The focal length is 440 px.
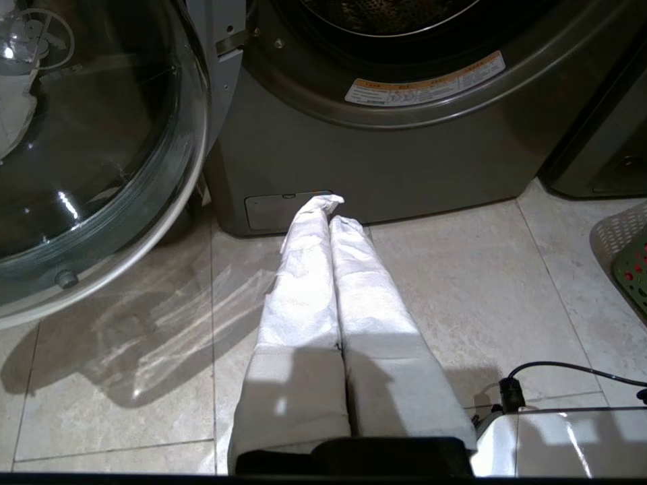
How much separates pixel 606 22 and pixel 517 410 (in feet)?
1.72

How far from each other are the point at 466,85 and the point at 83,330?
2.603 feet

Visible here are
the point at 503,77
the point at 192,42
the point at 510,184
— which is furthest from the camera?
the point at 510,184

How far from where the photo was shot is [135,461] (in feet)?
2.27

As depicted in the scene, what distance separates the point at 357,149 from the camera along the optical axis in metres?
0.72

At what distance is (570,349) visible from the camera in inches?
32.72

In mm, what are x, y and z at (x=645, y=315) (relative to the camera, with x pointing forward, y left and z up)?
(852, -588, -135)

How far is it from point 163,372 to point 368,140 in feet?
1.76

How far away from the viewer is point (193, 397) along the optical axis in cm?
74.7

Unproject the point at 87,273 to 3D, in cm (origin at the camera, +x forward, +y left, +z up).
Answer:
(40.1, 22.5, -2.9)

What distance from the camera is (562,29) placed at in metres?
0.64

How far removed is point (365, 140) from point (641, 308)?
0.61m

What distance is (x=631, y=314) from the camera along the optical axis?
2.853 feet

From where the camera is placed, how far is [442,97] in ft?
2.29

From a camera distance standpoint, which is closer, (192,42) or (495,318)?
(192,42)

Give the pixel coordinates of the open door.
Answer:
[11,161]

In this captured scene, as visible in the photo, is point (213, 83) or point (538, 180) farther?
point (538, 180)

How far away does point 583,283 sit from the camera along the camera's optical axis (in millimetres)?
903
